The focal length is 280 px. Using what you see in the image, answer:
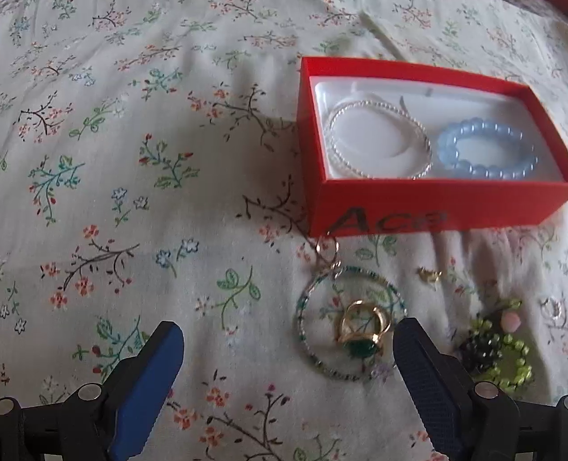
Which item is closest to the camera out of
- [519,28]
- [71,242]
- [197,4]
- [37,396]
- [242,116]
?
[37,396]

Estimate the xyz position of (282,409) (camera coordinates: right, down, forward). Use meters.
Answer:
(-0.001, 0.085, 0.139)

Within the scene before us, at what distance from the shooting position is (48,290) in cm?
15.0

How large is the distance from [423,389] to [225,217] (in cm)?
13.5

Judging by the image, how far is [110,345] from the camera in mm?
142

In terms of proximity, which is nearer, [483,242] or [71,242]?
[71,242]

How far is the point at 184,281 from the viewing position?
16.2cm

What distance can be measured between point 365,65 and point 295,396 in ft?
0.628

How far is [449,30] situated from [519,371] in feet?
1.361

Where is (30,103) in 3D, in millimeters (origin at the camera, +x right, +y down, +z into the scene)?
(-231, -116, 214)

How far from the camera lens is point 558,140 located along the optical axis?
162 mm

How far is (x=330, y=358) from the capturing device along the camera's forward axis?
0.506 ft

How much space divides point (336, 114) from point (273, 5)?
0.245 metres

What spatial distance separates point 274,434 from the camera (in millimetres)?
132

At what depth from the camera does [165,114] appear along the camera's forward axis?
8.42 inches

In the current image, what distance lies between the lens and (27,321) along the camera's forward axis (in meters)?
0.140

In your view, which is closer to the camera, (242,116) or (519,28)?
(242,116)

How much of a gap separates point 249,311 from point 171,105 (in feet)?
0.520

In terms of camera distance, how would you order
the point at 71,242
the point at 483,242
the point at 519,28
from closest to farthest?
1. the point at 71,242
2. the point at 483,242
3. the point at 519,28

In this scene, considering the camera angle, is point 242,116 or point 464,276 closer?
point 464,276

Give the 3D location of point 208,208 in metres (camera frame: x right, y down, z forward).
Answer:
(-0.043, -0.013, 0.182)

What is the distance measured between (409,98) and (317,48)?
4.90 inches

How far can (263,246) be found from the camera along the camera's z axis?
0.176 metres
